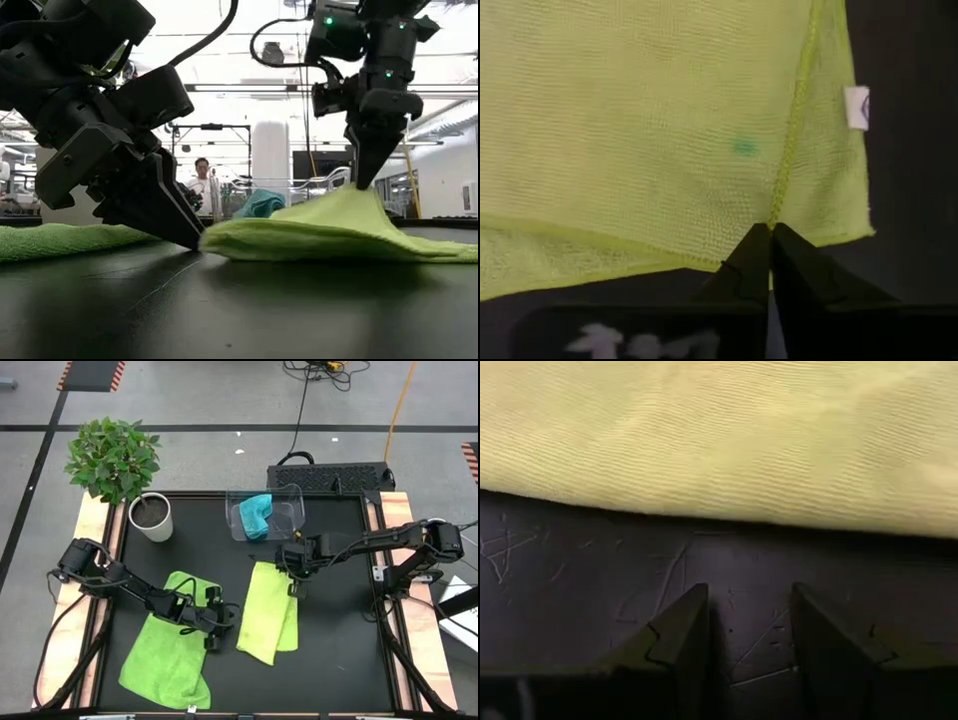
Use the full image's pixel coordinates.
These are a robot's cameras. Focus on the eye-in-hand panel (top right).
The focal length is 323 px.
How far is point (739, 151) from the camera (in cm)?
14.6
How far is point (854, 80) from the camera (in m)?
0.16
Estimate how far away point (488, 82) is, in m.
0.14
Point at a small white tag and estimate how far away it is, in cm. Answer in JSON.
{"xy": [856, 106], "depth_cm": 16.1}
